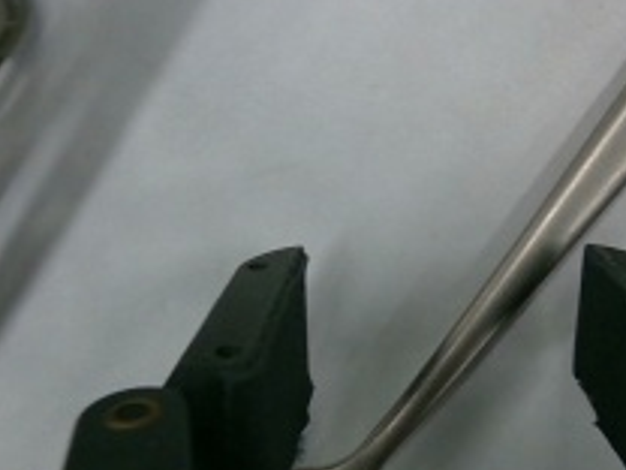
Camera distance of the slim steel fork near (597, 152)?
~10.9 centimetres.

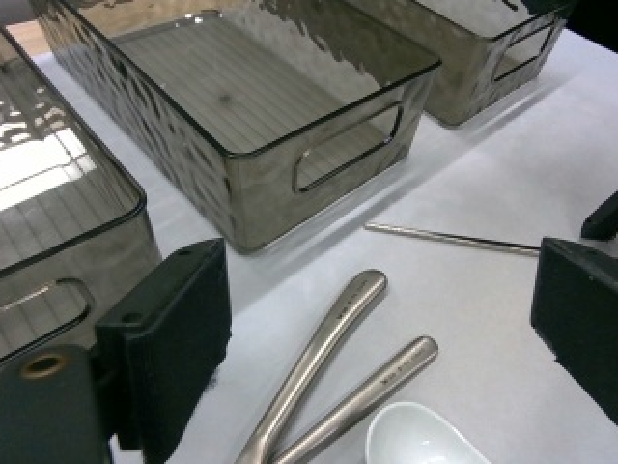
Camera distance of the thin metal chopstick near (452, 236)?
~25.9 centimetres.

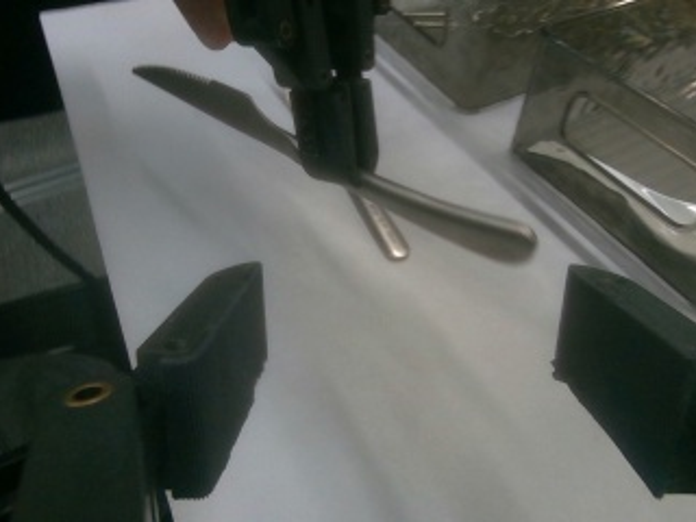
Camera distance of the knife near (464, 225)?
~18.1 centimetres.

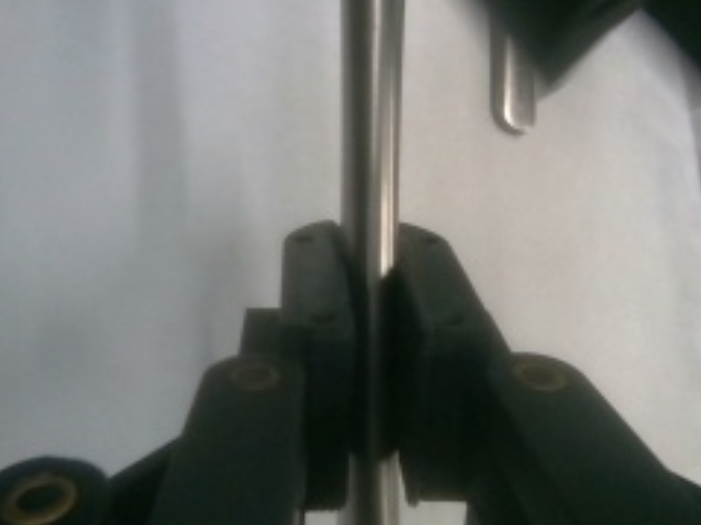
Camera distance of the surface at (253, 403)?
~6.5 centimetres.

